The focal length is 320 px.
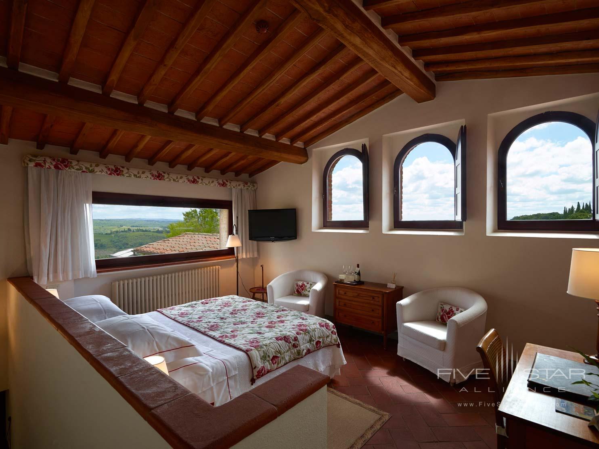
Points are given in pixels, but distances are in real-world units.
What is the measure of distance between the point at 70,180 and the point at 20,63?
1.59 meters

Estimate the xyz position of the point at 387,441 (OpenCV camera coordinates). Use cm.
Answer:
(60, 148, 215)

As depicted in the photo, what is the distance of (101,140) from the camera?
3.82 metres

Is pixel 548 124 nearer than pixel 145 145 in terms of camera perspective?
Yes

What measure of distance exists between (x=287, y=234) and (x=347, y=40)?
312 cm

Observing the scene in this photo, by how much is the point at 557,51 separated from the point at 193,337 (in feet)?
12.7

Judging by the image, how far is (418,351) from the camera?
10.1ft

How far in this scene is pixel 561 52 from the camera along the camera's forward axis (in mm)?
2641

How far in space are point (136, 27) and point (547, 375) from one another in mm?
3236

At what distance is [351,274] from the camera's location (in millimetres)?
4242

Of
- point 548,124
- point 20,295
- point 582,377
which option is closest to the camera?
point 582,377

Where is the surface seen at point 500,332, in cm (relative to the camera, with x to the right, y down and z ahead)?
(207, 112, 325)

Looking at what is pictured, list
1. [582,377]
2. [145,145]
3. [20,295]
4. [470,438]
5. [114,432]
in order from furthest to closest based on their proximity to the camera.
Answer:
1. [145,145]
2. [20,295]
3. [470,438]
4. [582,377]
5. [114,432]

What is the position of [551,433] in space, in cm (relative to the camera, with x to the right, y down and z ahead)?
(96, 80, 120)

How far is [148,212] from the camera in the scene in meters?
4.70

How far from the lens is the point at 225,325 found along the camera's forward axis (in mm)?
2875

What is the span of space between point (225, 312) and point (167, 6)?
2672mm

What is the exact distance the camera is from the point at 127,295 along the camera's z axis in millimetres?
4219

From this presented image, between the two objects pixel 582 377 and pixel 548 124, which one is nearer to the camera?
pixel 582 377

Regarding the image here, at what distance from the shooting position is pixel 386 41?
2764mm

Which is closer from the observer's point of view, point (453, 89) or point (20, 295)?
point (20, 295)

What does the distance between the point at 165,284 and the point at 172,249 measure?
1.97 feet

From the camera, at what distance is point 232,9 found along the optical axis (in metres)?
2.35
